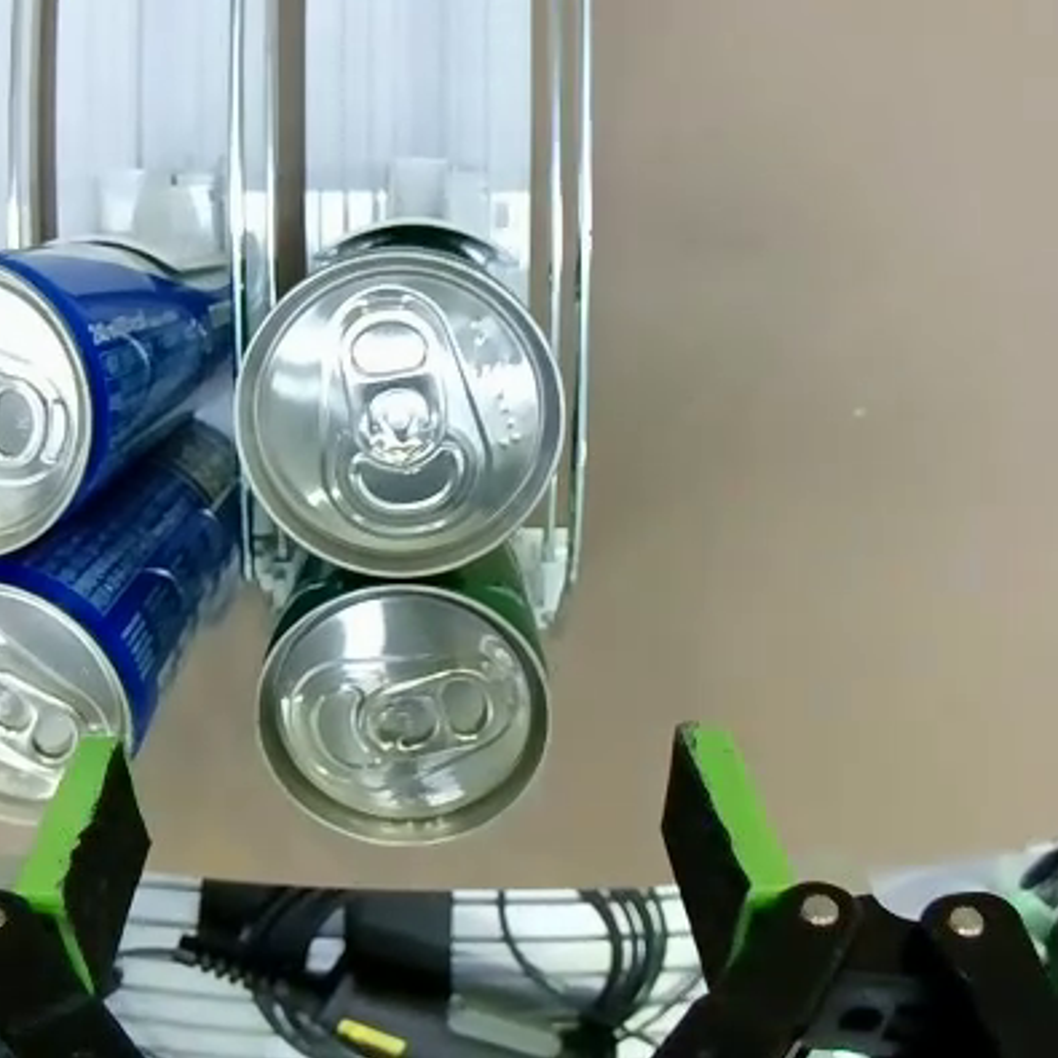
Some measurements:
Prompt: What is the direct line distance between the green can at (403,695) and the Pepsi can at (9,379)?
Response: ~8.3 cm

Prompt: will need to grip the green can at (403,695), how wide is it
Response: That'd be about 4.9 cm.

